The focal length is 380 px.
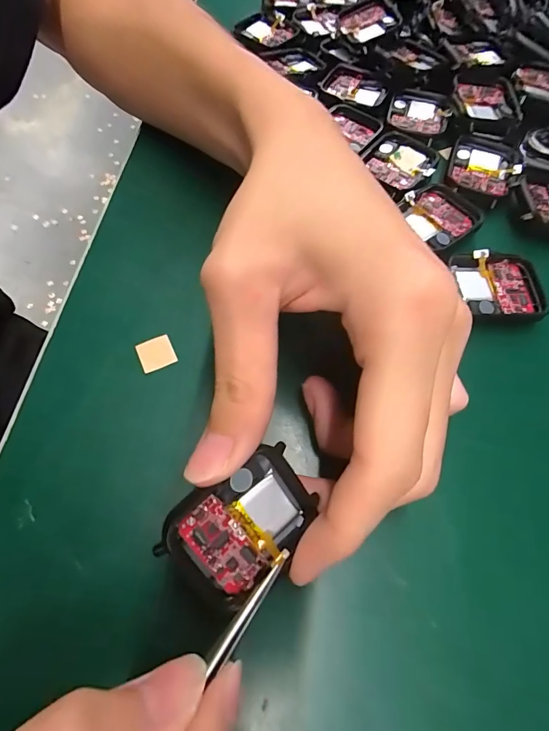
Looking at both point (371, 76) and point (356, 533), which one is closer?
point (356, 533)

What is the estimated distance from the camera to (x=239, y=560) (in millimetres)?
118

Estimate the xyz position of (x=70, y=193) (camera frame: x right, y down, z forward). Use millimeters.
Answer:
(-676, -567, 1222)

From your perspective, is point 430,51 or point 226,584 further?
point 430,51

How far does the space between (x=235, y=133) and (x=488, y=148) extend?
0.516ft

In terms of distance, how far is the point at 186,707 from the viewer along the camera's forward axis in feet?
0.294

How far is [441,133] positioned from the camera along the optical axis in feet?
0.753

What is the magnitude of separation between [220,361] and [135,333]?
0.249ft

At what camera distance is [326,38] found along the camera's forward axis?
0.268 metres

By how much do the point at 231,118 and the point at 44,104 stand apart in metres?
1.744

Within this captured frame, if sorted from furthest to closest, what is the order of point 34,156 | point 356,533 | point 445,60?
point 34,156 > point 445,60 > point 356,533

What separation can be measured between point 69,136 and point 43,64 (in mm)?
301

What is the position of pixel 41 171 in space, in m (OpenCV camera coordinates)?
(-0.800, -0.663, 1.266)

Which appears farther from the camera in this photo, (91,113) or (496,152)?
(91,113)

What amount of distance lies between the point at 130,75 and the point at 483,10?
25.3cm

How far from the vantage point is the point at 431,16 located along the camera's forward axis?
0.846 feet

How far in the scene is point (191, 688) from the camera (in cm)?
9.3

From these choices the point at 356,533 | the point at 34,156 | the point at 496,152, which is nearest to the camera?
the point at 356,533

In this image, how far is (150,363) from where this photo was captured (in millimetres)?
166

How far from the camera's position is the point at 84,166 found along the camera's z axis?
1269 mm

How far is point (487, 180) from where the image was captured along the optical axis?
0.217 meters

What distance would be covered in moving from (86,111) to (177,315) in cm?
163.3

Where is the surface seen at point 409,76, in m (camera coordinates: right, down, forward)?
(0.085, -0.183, 0.240)
